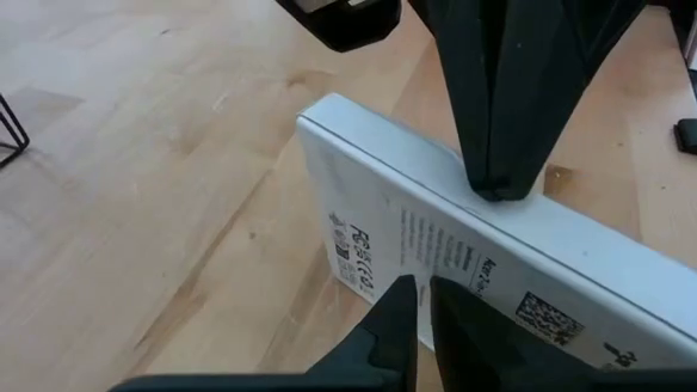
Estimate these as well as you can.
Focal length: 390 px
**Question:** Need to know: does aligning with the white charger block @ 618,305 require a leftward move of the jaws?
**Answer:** No

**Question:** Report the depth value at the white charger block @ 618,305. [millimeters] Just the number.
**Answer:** 73

